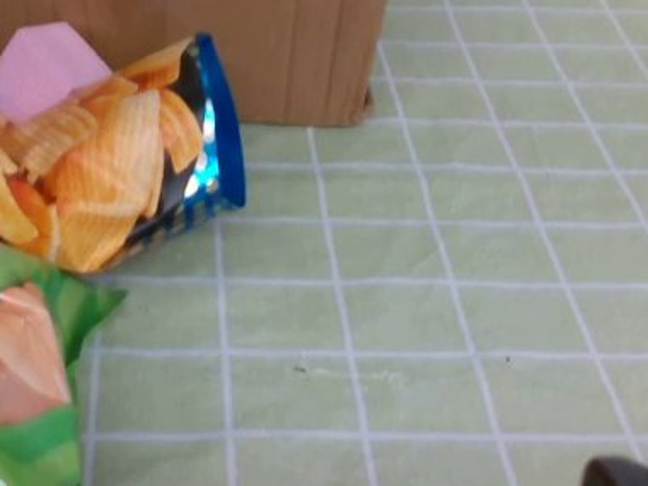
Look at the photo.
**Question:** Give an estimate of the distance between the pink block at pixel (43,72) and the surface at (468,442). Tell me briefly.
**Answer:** My estimate is 9.0 inches.

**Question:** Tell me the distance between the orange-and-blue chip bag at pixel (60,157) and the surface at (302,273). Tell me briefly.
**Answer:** 4.4 inches or so.

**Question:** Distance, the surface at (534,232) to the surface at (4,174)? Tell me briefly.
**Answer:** 9.1 inches

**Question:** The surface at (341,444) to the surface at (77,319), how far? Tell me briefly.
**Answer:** About 4.1 inches apart.

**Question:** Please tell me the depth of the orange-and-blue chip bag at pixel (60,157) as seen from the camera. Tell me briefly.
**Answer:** About 14.5 inches from the camera.

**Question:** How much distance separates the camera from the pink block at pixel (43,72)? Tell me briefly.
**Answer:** The depth is 16.9 inches.

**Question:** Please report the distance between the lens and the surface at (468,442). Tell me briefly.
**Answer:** Depth: 14.5 inches.

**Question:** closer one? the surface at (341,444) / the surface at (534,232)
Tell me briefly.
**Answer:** The closer one is the surface at (341,444).

